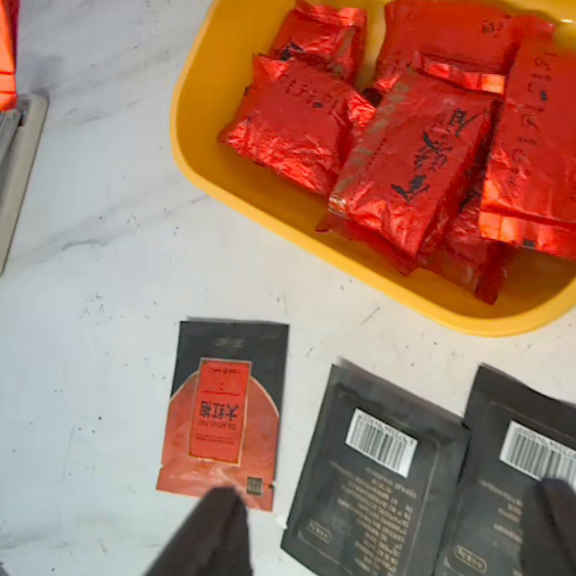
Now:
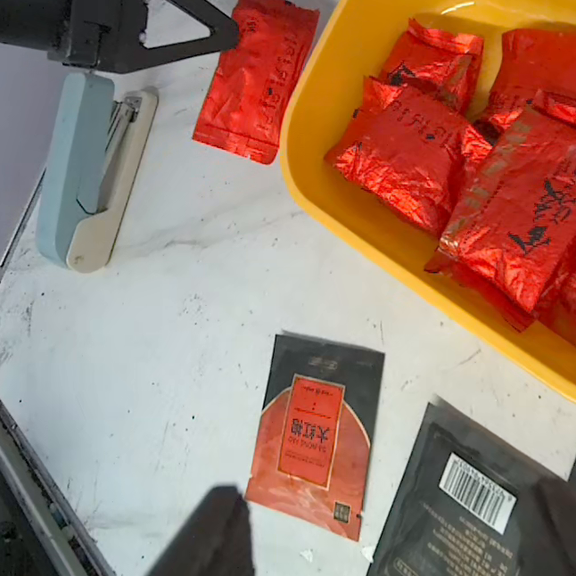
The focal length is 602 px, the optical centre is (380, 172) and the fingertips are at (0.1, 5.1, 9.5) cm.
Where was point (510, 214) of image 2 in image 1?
[393, 167]
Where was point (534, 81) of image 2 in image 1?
[412, 45]
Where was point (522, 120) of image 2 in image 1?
[402, 81]
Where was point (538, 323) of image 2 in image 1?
[423, 267]
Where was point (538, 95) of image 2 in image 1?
[415, 57]
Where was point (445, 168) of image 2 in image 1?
[333, 133]
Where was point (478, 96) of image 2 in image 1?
[365, 67]
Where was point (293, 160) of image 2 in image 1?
[184, 139]
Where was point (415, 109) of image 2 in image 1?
[302, 80]
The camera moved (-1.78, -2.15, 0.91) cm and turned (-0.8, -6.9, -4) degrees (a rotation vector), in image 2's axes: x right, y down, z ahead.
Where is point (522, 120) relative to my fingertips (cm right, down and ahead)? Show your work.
Match in image 1: (402, 81)
Lens distortion: small
With the camera's turn undone = (402, 81) rotated by (0.8, 6.9, 4) degrees = (482, 76)
Disparity in y = 76 - 120 = -44 px
Pixels from centre = 76 - 172 = -96 px
Depth = (focal length * move down - pixels from centre * move ahead) / disparity = (602 * (-2.15) - (-96) * 0.91) / (-44) = (-1294.3 - (-87.36)) / (-44) = -1206.94 / (-44) = 27.4 cm
Right of the camera: about 6.5 cm
Down from the camera: about -2.2 cm
From the fingertips = (right, down, depth) - fingertips = (6.5, -2.2, 27.4) - (0.1, 5.1, 9.5) = (6.4, -7.3, 17.9) cm
Is that point where the fingertips would close? no
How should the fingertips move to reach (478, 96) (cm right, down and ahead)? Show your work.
Match in image 1: (365, 67)
Lens distortion: small
With the camera's turn undone = (365, 67) rotated by (0.8, 6.9, 4) degrees = (445, 60)
Disparity in y = 60 - 96 = -36 px
Pixels from centre = 60 - 172 = -112 px
Depth = (focal length * move down - pixels from centre * move ahead) / disparity = (602 * (-2.15) - (-112) * 0.91) / (-36) = (-1294.3 - (-101.92)) / (-36) = -1192.38 / (-36) = 33.1 cm
Right of the camera: about 5.4 cm
Down from the camera: about -3.9 cm
From the fingertips = (right, down, depth) - fingertips = (5.4, -3.9, 33.1) - (0.1, 5.1, 9.5) = (5.3, -9.0, 23.6) cm
Is that point where the fingertips would close? no
